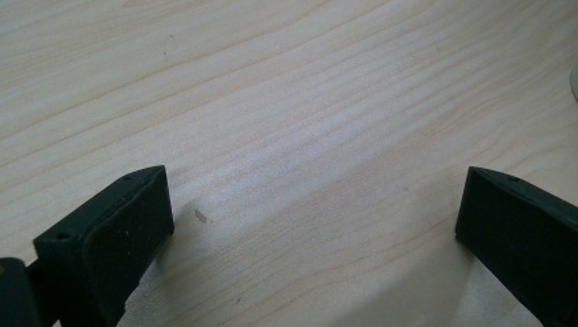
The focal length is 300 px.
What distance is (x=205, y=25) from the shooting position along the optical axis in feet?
0.478

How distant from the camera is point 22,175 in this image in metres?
0.116

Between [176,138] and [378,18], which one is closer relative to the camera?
[176,138]

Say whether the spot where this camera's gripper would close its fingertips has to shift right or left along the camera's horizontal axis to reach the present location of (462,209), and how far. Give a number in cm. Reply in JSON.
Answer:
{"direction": "right", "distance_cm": 4.4}

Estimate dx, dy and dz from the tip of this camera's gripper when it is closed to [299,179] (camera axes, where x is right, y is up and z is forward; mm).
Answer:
(-6, 1, 7)

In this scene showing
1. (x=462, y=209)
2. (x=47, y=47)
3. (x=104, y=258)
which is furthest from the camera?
(x=47, y=47)

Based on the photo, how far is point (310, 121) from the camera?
130 mm

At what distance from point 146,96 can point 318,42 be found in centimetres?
8.4

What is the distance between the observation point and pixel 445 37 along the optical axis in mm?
148

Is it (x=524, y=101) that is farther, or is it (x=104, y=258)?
(x=524, y=101)

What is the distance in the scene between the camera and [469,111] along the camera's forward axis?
0.135 m

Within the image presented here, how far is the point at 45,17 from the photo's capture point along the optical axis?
0.146 metres

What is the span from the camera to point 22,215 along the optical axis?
110 mm

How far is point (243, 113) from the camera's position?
130 mm

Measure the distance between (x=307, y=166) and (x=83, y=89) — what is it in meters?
0.104

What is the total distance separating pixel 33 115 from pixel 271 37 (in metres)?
0.109

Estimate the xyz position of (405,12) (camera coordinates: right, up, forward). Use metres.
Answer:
(0.060, 0.078, 0.152)

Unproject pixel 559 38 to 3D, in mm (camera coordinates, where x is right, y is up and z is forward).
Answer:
(140, 65, 152)

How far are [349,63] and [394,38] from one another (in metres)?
0.028

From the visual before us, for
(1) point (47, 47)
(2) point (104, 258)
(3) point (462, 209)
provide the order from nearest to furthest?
(2) point (104, 258) → (3) point (462, 209) → (1) point (47, 47)

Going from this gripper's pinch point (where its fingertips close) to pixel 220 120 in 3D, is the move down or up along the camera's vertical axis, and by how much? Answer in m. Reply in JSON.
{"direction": "up", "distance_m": 0.026}

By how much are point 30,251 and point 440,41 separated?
0.649ft

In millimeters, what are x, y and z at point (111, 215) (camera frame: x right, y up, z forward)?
(-38, -11, 63)

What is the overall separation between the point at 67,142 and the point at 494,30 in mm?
208

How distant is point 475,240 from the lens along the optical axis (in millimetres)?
86

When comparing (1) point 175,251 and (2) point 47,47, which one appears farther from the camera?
(2) point 47,47

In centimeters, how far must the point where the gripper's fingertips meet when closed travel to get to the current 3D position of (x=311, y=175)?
0.8
